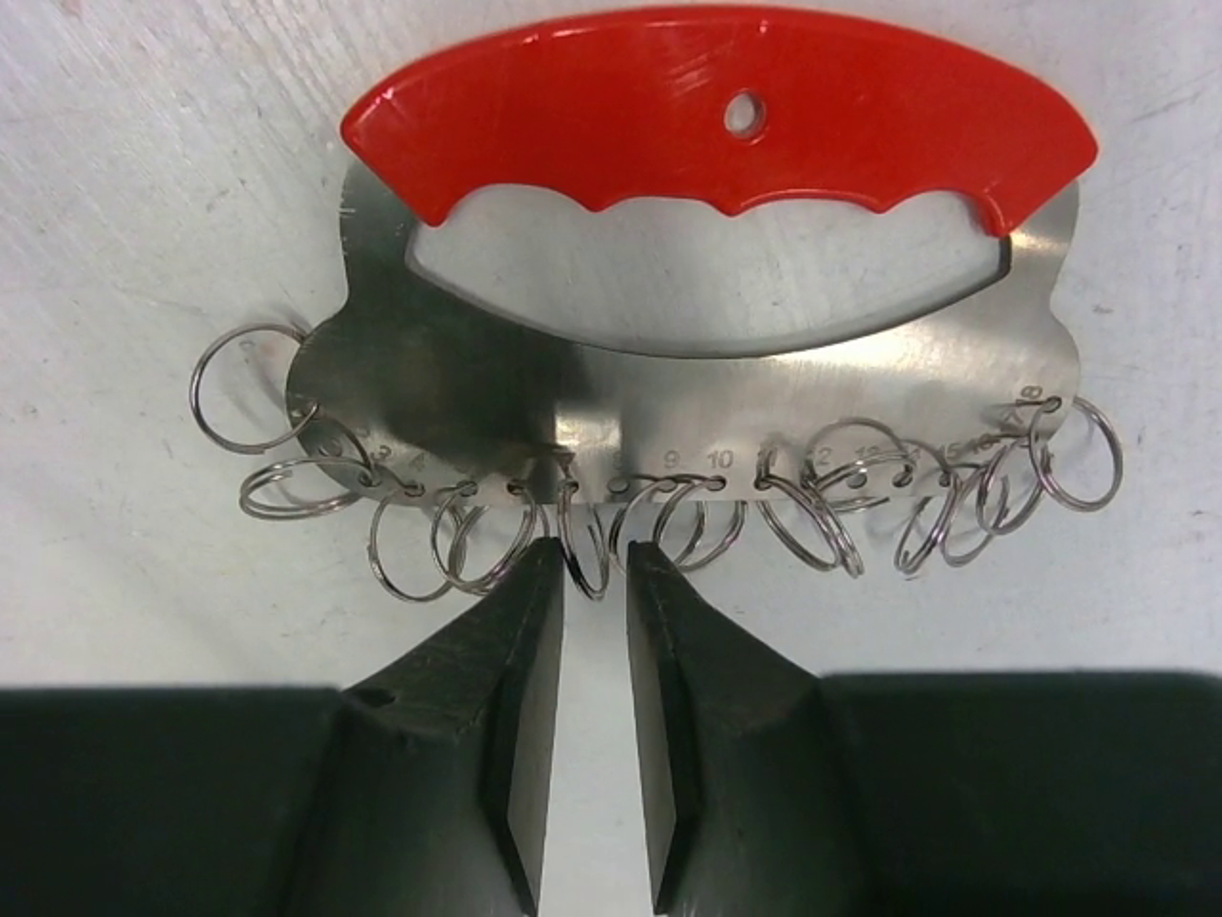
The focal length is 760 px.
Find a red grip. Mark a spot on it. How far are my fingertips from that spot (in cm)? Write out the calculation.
Where the fingertips would meet: at (592, 551), depth ≈ 14.9 cm
Red grip: at (600, 109), depth ≈ 11.1 cm
Forward = object depth - fingertip depth = 11.1 - 14.9 = -3.8 cm
Right of the fingertips ≈ 0.2 cm
Down from the fingertips ≈ -7.0 cm
Distance = √(forward² + right² + down²) = √((-3.8)² + 0.2² + (-7.0)²) = 8.0 cm
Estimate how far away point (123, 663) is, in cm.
17.4
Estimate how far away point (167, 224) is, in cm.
11.8
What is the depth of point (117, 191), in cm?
11.4
